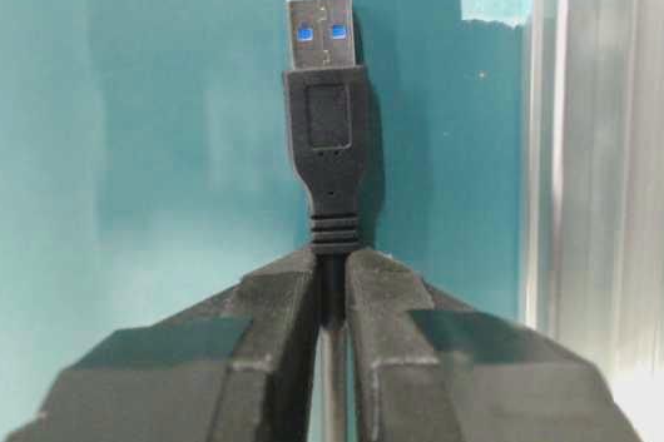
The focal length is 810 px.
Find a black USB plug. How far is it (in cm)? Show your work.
Position in the image: (323, 83)
Endpoints: (288, 129), (367, 122)
Apparent span = √((367 − 288)² + (129 − 122)²) = 79 px
Actual span ≈ 1.5 cm
Depth = focal length × actual span / apparent span = 810 × 1.5 / 79 = 15.4 cm
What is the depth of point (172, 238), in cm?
16.5
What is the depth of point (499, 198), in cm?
16.0
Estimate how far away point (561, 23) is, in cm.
12.9
